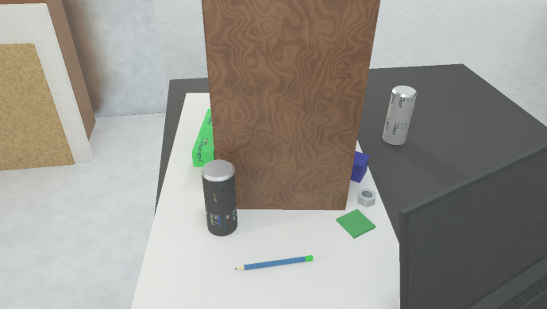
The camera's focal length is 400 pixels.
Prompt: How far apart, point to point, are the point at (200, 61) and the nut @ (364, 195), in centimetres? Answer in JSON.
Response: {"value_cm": 232.3}

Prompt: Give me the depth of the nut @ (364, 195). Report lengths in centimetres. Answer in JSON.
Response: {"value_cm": 77.8}

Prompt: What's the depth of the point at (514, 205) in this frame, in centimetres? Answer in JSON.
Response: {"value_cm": 56.3}

